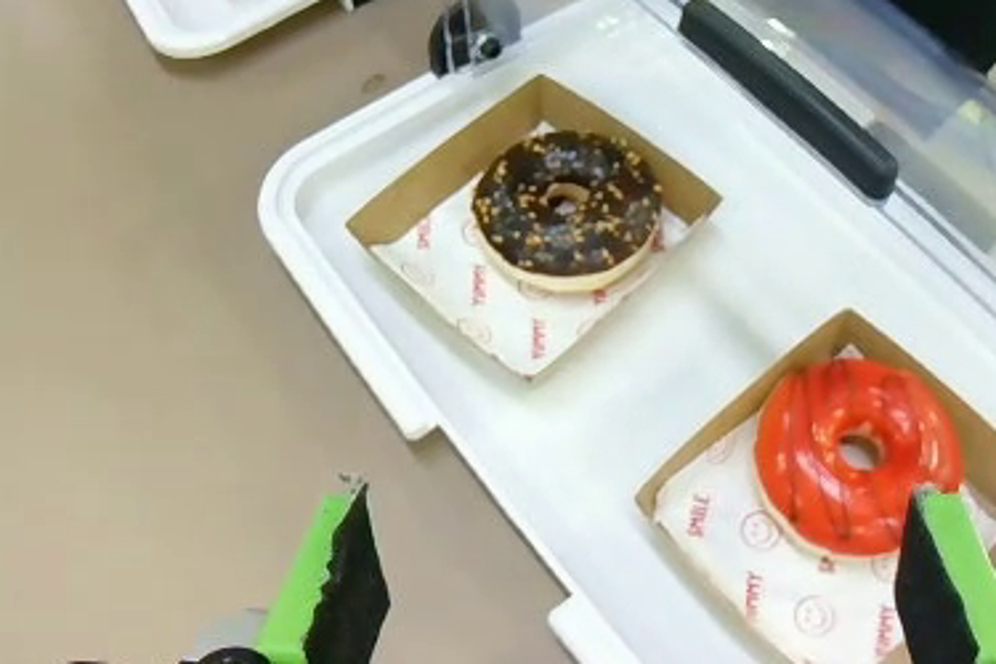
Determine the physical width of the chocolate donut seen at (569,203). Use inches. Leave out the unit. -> 3.7
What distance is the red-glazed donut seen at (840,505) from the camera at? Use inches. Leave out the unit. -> 15.2
